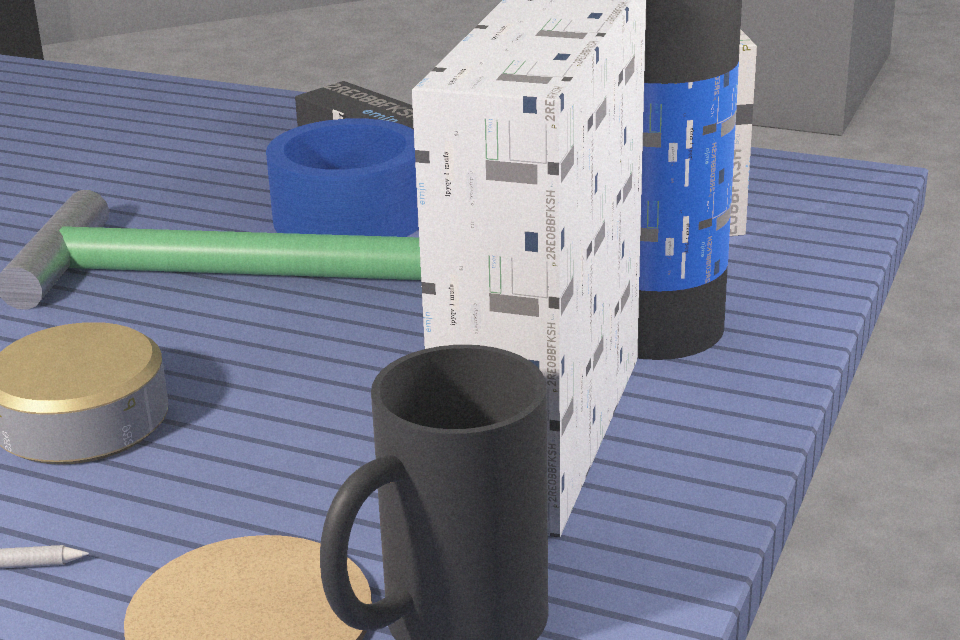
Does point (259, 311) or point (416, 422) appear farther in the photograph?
point (259, 311)

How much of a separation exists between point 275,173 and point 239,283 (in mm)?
78

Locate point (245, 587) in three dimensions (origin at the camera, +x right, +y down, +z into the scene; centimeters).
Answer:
(-9.6, 11.0, 62.5)

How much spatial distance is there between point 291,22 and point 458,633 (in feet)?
10.847

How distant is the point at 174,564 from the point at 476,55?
246mm

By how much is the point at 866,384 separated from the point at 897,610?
0.500 m

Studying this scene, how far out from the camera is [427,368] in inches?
23.27

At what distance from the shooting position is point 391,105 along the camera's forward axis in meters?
1.036

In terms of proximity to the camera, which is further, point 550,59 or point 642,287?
point 642,287

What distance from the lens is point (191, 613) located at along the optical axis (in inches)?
24.07

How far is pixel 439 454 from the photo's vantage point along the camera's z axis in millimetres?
540

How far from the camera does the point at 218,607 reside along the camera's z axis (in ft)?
2.016

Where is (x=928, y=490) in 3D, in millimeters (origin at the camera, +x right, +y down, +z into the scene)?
(560, 213, 1901)

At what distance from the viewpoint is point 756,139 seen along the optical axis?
2967 millimetres

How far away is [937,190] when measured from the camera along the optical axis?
2.725 metres

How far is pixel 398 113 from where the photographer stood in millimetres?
1021

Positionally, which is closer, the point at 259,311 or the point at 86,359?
the point at 86,359
